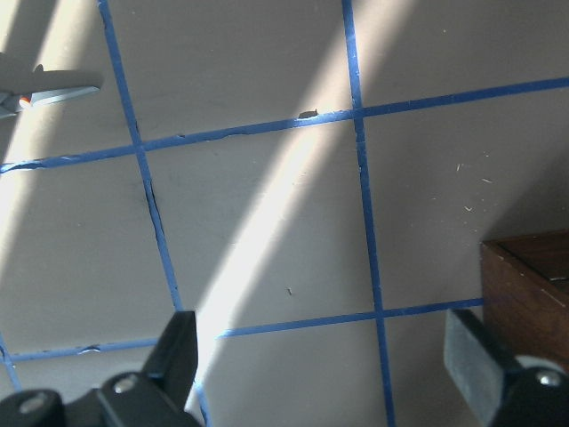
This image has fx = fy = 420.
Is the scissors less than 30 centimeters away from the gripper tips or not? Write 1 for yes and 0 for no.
0
